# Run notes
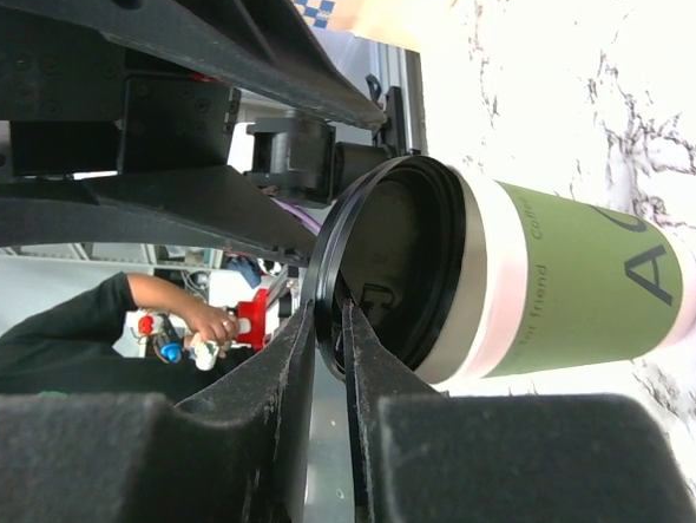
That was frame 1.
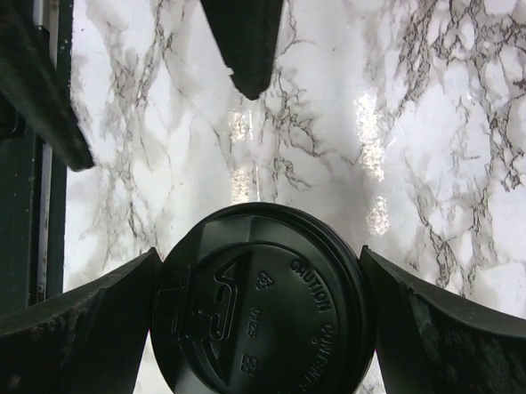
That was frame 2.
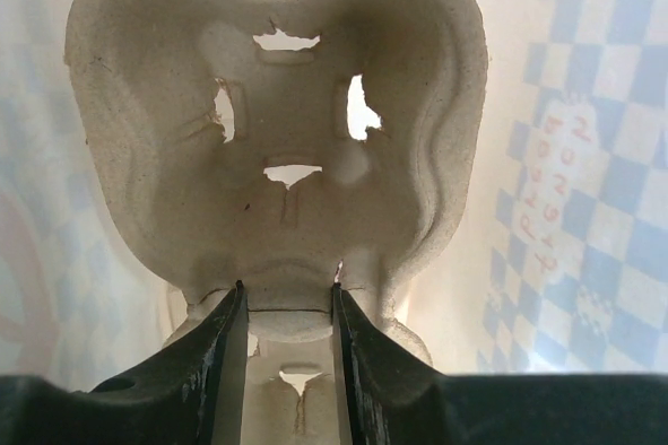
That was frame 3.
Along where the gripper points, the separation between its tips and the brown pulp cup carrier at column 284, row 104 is 2 inches.
